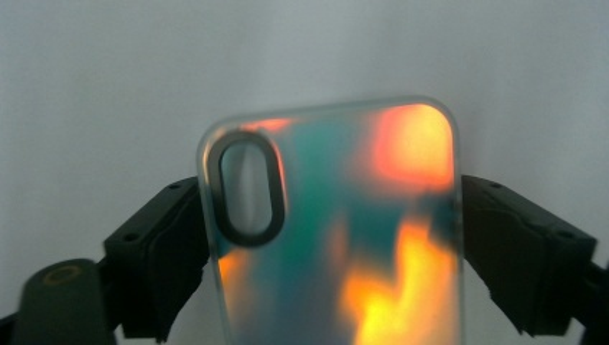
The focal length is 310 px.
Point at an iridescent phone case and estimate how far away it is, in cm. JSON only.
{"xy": [341, 276], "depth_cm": 8.4}
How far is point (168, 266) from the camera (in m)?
0.064
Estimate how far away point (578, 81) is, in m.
0.096
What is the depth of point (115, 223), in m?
0.102
